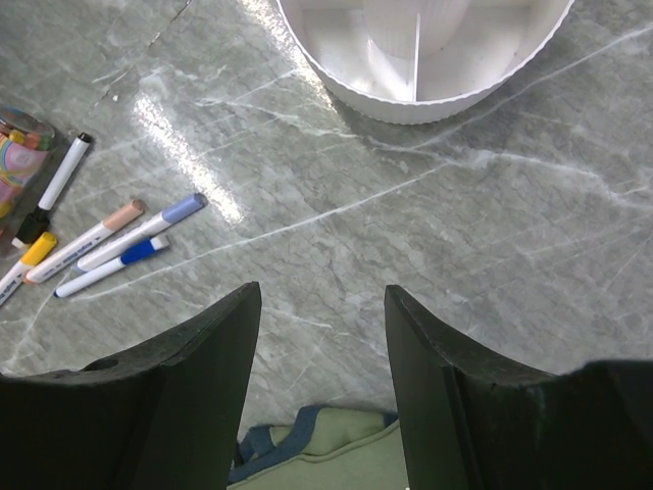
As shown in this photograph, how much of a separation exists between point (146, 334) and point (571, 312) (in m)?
0.336

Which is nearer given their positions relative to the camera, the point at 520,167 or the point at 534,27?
the point at 534,27

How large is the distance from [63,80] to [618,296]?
454 millimetres

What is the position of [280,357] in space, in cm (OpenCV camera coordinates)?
(-4.4, 9.3, 32.4)

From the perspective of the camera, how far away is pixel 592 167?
0.277 metres

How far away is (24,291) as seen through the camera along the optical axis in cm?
34.6

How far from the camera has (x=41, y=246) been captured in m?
0.329

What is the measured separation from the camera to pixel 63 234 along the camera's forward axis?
0.334 metres

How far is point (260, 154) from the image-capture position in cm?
30.5

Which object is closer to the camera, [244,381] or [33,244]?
[244,381]

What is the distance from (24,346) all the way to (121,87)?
0.244 m

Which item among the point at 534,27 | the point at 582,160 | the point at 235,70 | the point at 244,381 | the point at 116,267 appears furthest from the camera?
the point at 116,267

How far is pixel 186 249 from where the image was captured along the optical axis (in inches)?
12.68

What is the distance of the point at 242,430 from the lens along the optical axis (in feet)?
1.104

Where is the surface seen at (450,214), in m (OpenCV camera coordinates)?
(0.085, -0.020, 0.293)

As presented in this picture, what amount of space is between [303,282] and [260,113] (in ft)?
0.433

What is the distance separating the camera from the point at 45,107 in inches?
12.67
